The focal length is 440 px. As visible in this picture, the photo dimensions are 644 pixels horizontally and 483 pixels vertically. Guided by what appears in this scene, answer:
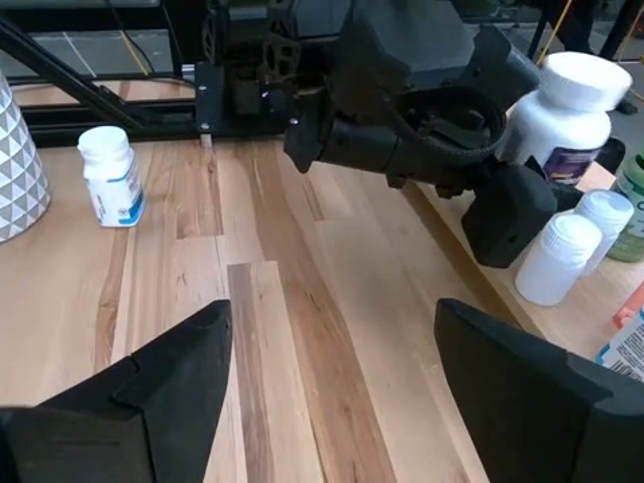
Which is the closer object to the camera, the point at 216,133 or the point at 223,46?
the point at 223,46

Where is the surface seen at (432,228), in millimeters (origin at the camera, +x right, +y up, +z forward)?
(108, 13, 433)

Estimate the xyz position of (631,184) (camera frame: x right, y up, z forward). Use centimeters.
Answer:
(22.0, 4.1, 31.9)

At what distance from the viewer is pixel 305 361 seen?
31.4 centimetres

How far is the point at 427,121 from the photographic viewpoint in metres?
0.259

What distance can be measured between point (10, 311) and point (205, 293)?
14.9 centimetres

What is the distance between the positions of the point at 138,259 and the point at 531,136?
32.4 centimetres

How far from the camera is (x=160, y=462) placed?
6.3 cm

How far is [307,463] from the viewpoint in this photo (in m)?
0.262

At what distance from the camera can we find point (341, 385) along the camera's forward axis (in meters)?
0.302

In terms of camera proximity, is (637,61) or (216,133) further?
(637,61)

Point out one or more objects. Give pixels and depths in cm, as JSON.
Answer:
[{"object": "big white bottle", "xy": [560, 118], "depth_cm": 29.6}]

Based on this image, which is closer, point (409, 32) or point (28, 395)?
point (409, 32)

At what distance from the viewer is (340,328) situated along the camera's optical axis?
33.8 centimetres

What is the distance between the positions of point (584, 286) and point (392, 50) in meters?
0.235

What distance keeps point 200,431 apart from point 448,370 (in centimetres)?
5.5

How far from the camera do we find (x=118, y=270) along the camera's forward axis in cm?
36.1

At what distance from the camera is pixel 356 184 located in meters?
0.479
